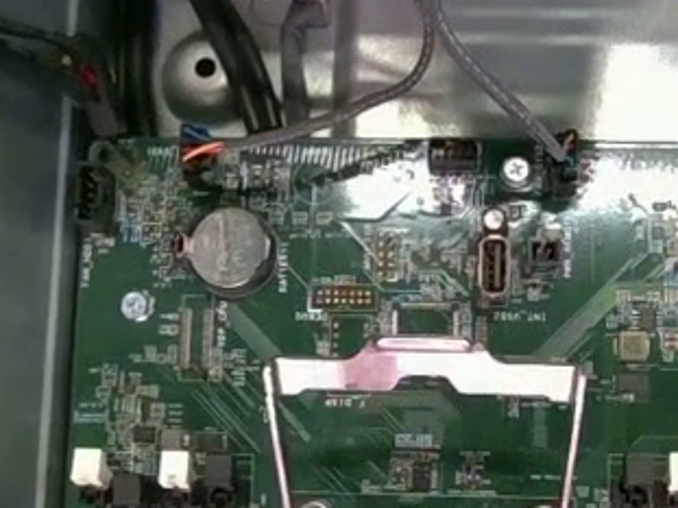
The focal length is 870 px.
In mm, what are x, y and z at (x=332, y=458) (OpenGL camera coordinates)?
(-2, -50, -209)

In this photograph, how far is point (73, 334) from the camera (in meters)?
0.226

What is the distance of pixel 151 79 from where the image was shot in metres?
0.255

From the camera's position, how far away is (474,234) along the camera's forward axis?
0.216 metres

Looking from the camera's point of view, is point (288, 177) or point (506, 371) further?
point (288, 177)

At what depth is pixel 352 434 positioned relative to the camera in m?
0.209

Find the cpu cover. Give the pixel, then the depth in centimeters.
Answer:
(424, 363), 16.1 centimeters

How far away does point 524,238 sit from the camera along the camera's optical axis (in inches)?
8.44

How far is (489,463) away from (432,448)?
0.047ft

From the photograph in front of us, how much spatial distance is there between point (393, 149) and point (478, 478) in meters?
0.086

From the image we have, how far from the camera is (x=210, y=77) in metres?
0.251

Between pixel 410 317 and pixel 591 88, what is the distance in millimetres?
82

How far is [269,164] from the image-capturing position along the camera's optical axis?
0.228 m

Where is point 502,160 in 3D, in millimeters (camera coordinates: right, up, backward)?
(42, 23, -220)

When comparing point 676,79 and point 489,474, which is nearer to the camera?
point 489,474

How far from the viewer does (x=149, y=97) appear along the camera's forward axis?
0.254m

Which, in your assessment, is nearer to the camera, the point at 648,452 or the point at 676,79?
the point at 648,452

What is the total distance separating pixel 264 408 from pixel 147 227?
0.183 ft
